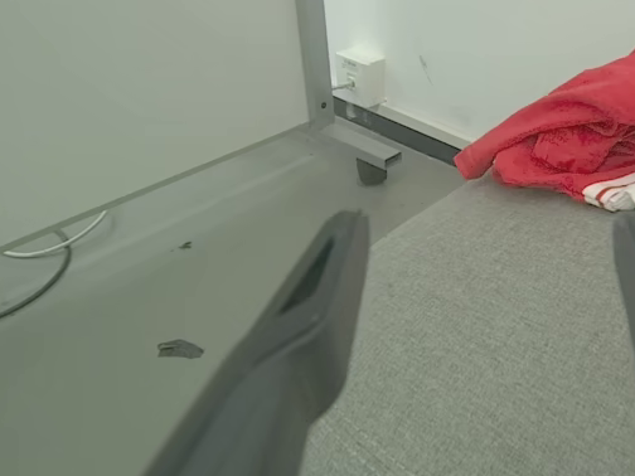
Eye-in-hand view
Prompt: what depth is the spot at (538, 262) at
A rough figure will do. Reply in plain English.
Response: Relative to the camera, the spot at (538, 262) sits at a depth of 13 inches.

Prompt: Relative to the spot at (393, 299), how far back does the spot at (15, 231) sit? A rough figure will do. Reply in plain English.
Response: The camera's distance to the spot at (15, 231) is greater than its distance to the spot at (393, 299) by 20 inches.

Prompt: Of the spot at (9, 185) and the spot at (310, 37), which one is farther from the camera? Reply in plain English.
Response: Given the spot at (310, 37) and the spot at (9, 185), the farther one from the lens is the spot at (310, 37).

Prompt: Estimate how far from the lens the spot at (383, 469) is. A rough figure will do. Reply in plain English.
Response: Seen from the camera, the spot at (383, 469) lies at a depth of 10 inches.

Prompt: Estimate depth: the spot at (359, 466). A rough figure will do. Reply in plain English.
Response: The distance from the camera to the spot at (359, 466) is 11 inches.

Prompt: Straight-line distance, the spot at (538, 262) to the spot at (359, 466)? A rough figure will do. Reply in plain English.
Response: The distance separating the spot at (538, 262) and the spot at (359, 466) is roughly 6 inches.

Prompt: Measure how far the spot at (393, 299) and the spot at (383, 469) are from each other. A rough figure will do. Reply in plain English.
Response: In the real scene, the spot at (393, 299) and the spot at (383, 469) are separated by 4 inches, point to point.

